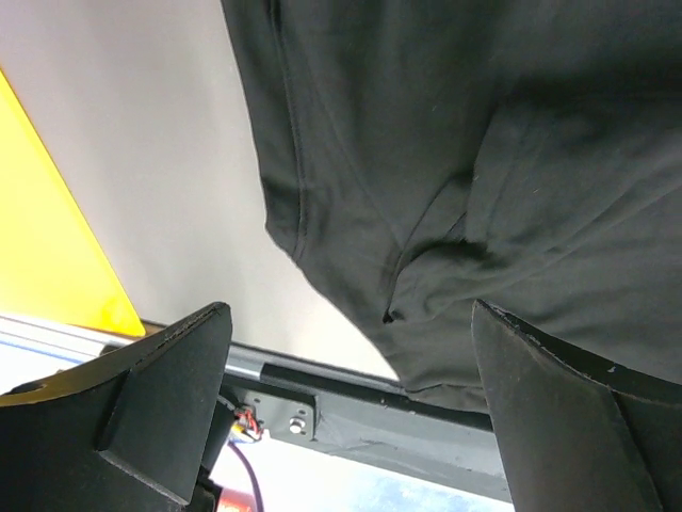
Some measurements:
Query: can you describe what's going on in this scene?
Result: A gripper's two dark jaws are above a pale surface with a rumpled piece of dark fabric on it. Something flat and bright yellow is at the left. Below the surface's edge there's a metal rail, a bracket and some wires.
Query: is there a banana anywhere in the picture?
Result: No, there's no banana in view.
Query: I want to know how far the spot at (243, 228) is from the camera.
Result: About 23.5 cm from the camera.
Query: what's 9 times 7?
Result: it's 63
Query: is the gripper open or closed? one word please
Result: Open
